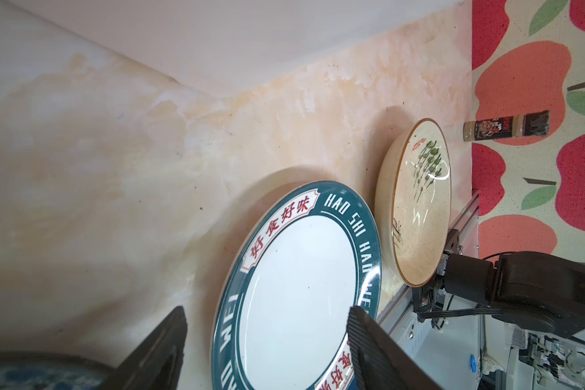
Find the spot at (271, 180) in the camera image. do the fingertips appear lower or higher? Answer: lower
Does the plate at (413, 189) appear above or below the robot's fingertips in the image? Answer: above
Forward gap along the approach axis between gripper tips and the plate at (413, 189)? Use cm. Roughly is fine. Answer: 19
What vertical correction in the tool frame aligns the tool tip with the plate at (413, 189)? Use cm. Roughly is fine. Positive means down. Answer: 4
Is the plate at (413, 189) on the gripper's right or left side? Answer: right
